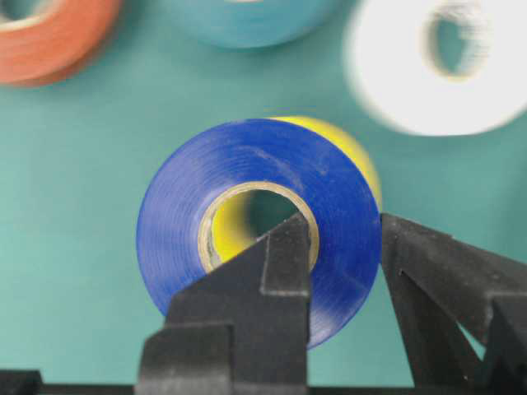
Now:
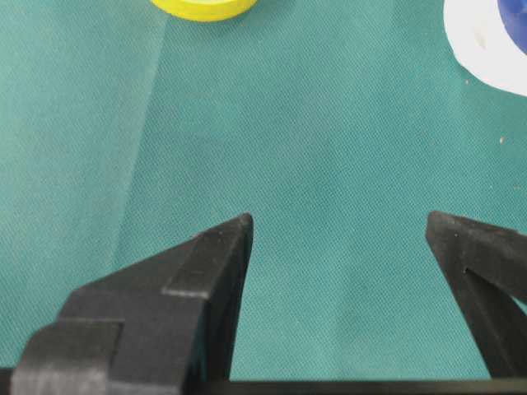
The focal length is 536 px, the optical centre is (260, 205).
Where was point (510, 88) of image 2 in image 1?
out of view
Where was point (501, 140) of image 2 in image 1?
out of view
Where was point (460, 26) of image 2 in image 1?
out of view
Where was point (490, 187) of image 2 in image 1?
out of view
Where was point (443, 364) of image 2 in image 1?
out of view
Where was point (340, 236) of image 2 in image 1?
out of view
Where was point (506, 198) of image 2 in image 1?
out of view
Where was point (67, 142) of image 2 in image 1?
out of view
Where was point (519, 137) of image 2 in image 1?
out of view
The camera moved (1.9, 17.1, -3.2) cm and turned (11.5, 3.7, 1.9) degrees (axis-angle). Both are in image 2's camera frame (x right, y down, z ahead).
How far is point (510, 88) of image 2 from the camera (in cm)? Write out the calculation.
Match in image 1: out of view, so can't triangulate
Depth by eye ≈ 23.1 cm
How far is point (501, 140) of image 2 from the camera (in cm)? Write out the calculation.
Match in image 1: out of view, so can't triangulate
Depth by eye ≈ 27.2 cm
